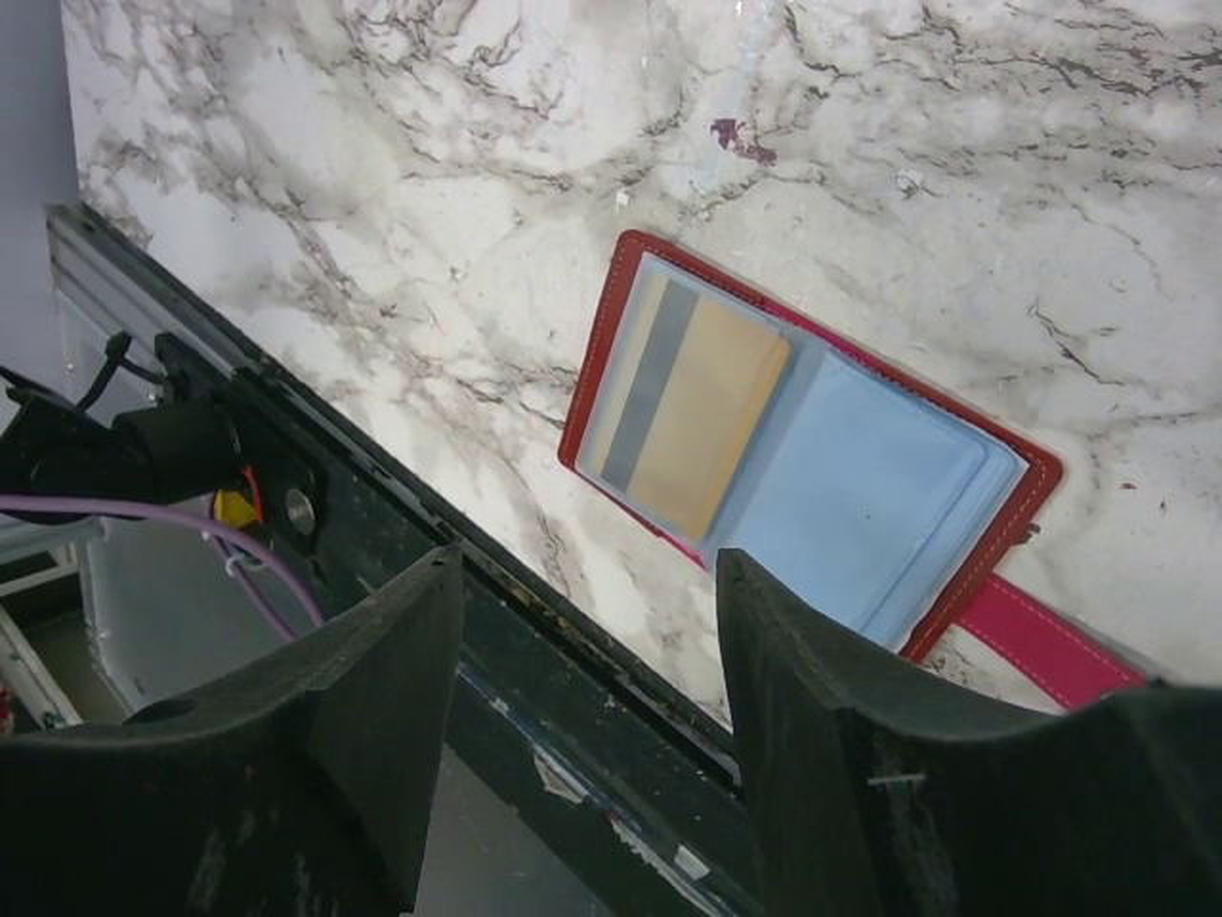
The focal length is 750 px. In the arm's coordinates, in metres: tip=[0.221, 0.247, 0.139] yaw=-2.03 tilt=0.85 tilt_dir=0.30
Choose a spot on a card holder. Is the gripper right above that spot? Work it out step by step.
Card holder: at (739, 428)
Where the gripper would land: (825, 438)
Error right in the image ~ -0.030 m
Error up in the image ~ -0.002 m
Image right, in the arm's axes = (cos(yaw), sin(yaw)) = (cos(-2.03), sin(-2.03)) = (-0.443, -0.896)
Image up, in the arm's axes = (-sin(yaw), cos(yaw)) = (0.896, -0.443)
Move = error right * image right + error up * image up = -0.030 * (-0.443, -0.896) + (-0.002) * (0.896, -0.443) = (0.011, 0.028) m
Target = tip + move = (0.221, 0.247) + (0.011, 0.028) = (0.232, 0.275) m
Distance to move = sqrt(0.011**2 + 0.028**2) = 0.030 m
Lined up (within 0.02 m)? 0.030 >= 0.02, so no
